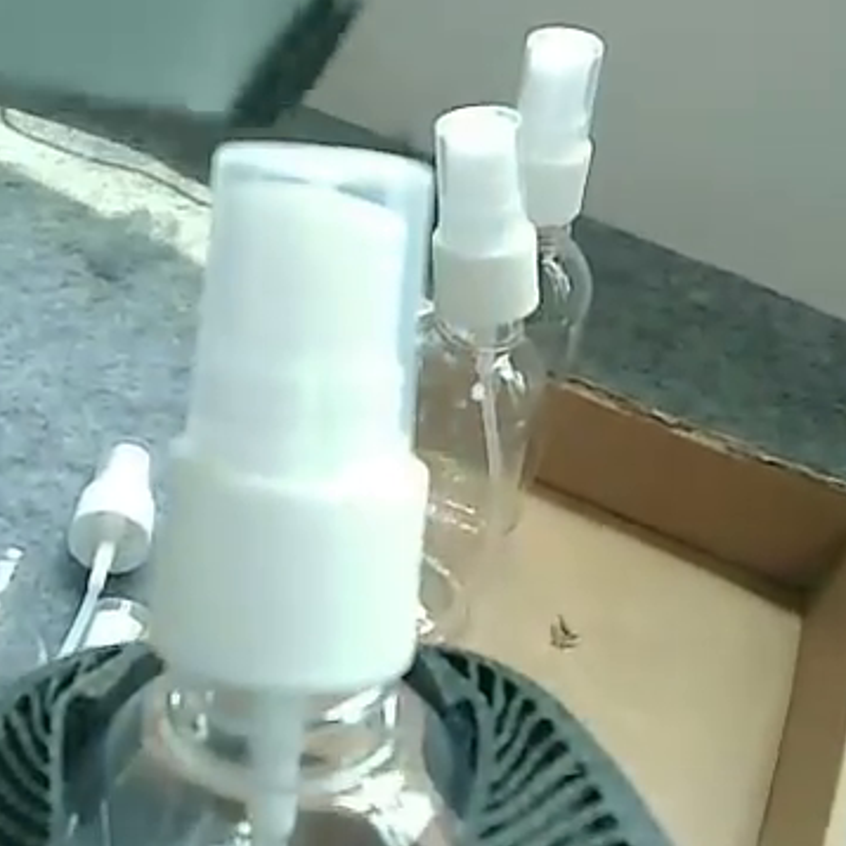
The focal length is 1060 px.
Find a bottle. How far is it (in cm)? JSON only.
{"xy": [480, 365], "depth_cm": 23.5}
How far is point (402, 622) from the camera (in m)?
0.101
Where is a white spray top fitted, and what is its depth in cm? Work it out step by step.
Position in the image: (287, 568)
Opposite edges: (278, 692), (319, 148)
Size in the image = sqrt((319 - 278)^2 + (692 - 148)^2) = 546 px
Actual size: about 4.8 cm
Depth = focal length * actual size / size in the image = 1060 * 4.8 / 546 = 9.3 cm
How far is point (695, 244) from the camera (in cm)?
46.3
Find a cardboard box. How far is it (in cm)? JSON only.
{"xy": [691, 589], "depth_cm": 32.0}
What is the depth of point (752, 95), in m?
0.419
